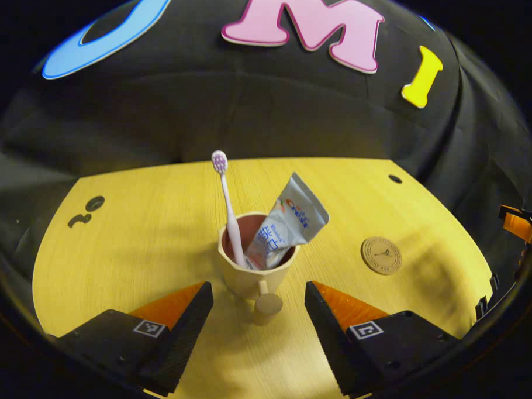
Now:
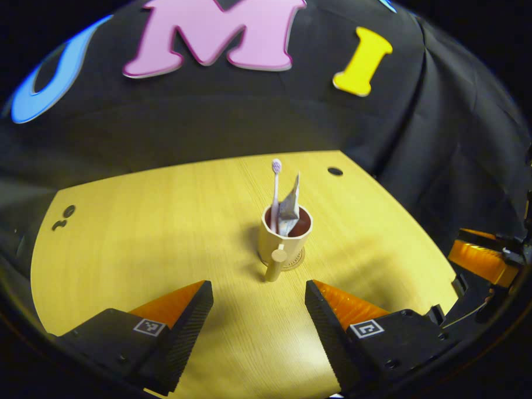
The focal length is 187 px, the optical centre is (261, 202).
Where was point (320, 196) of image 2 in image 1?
[388, 201]
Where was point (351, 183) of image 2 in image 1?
[410, 190]
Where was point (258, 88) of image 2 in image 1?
[346, 86]
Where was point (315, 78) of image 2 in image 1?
[387, 86]
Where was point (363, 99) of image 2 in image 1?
[420, 111]
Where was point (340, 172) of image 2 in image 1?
[399, 180]
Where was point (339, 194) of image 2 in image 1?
[403, 200]
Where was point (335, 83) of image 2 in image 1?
[403, 94]
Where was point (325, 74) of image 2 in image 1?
[396, 83]
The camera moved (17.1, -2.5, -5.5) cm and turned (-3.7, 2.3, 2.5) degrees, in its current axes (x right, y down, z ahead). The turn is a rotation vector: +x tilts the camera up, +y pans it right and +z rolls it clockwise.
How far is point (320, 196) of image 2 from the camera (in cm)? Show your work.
In image 1: (388, 201)
Lens distortion: too large to triangulate
Depth by eye: about 45.9 cm
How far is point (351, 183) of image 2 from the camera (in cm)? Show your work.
In image 1: (410, 190)
Lens distortion: too large to triangulate
Depth by eye: about 52.4 cm
